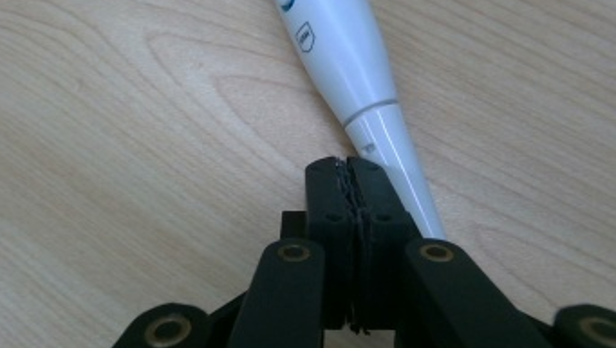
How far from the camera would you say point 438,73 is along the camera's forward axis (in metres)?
0.12

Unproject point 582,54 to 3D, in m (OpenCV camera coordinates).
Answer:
(0.085, -0.037, 0.120)

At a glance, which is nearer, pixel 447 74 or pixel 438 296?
pixel 438 296

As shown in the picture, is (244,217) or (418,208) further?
(244,217)

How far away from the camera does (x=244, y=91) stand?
4.90 inches

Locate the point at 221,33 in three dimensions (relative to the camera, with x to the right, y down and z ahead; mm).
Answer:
(-29, -46, 128)

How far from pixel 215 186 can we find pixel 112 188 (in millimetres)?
32

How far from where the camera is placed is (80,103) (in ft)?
0.41

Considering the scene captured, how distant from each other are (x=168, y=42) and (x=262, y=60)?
1.27 inches

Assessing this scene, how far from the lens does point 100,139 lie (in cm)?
12.4

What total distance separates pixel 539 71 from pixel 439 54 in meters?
0.03

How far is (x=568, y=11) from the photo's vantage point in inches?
4.83

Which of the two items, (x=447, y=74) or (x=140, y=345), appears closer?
(x=140, y=345)

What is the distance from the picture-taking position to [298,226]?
3.46 inches

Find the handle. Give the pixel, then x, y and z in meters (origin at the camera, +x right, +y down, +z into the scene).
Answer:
(336, 36), at (0.008, -0.037, 0.104)

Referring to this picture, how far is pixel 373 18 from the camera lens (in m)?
0.10

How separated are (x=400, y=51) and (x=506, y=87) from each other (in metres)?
0.04

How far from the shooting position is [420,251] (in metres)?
0.07
